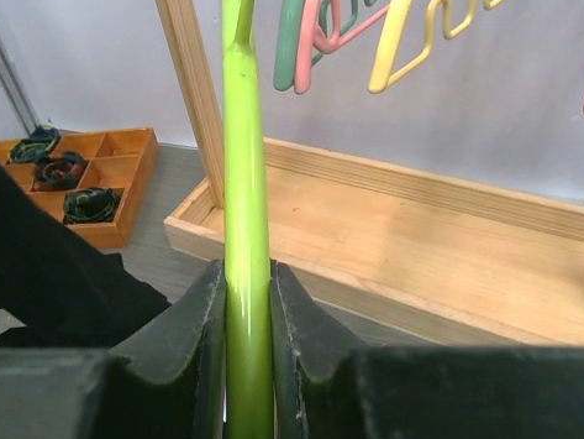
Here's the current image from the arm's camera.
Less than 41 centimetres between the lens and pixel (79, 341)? Yes
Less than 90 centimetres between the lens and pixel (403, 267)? Yes
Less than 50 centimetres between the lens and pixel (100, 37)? No
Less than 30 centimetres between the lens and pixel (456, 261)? No
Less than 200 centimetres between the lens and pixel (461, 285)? Yes
